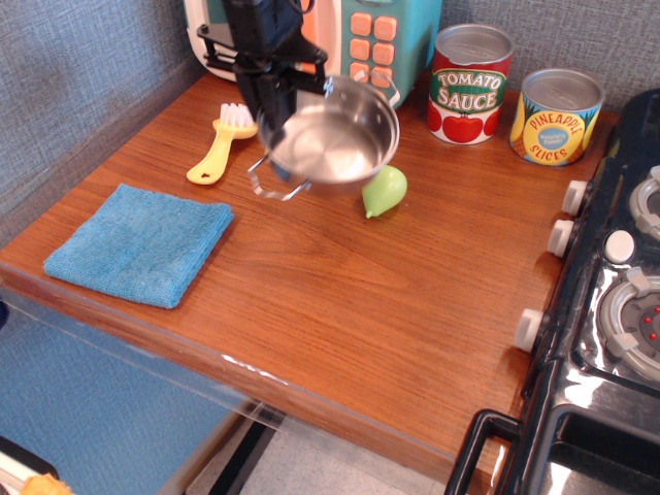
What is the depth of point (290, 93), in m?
0.427
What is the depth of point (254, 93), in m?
0.437
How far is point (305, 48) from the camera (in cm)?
39.9
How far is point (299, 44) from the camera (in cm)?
40.4
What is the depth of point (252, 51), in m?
0.405
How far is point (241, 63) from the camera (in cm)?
42.5
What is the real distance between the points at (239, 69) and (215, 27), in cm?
3.9
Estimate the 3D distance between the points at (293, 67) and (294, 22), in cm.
2.9
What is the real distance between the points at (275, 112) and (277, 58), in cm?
4.3
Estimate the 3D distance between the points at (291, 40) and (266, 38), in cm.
2.0
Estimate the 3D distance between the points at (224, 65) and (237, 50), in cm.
3.2
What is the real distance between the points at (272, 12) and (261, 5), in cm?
1.3
